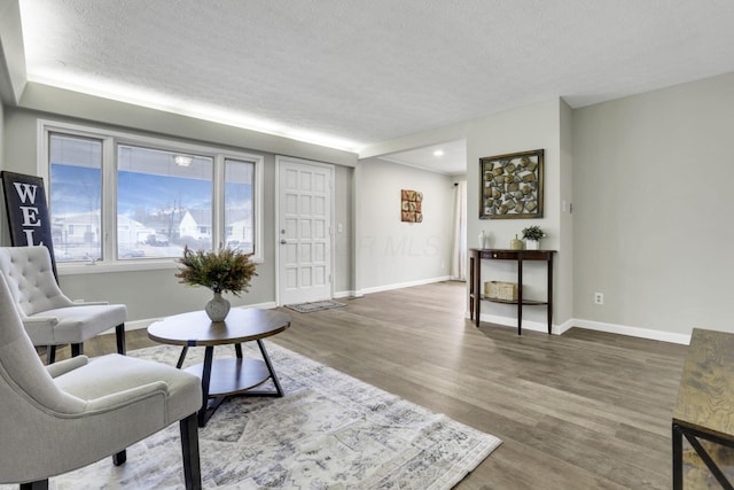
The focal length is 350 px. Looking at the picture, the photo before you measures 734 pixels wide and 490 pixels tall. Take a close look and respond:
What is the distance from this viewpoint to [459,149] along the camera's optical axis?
19.4 feet

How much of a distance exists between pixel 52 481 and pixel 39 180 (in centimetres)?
293

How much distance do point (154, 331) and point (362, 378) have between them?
4.56ft

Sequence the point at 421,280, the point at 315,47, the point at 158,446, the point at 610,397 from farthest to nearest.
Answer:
the point at 421,280
the point at 315,47
the point at 610,397
the point at 158,446

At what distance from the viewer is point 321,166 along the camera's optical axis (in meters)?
5.62

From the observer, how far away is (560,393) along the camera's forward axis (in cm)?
233

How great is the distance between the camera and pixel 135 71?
3113 millimetres

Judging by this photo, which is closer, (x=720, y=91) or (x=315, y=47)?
(x=315, y=47)

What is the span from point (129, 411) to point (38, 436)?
0.71 feet

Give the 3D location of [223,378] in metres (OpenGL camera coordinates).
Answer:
(-0.90, -0.83, -2.21)

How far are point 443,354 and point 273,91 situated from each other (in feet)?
9.75

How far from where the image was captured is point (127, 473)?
1532 mm

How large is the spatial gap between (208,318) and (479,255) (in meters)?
2.83

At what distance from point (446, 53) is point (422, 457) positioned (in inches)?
108

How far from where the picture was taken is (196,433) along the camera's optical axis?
134 centimetres

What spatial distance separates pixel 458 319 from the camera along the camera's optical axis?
4.37 meters

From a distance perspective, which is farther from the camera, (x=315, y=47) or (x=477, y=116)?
(x=477, y=116)

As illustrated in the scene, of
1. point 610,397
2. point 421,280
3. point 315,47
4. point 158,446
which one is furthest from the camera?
point 421,280

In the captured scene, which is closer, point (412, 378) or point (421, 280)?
point (412, 378)

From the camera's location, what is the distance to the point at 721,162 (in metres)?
3.20

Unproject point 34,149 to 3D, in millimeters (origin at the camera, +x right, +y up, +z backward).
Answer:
(-3124, 896, -3338)

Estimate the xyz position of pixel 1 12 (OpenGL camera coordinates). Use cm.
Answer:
(-202, 129, -196)

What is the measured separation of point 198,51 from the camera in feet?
8.96
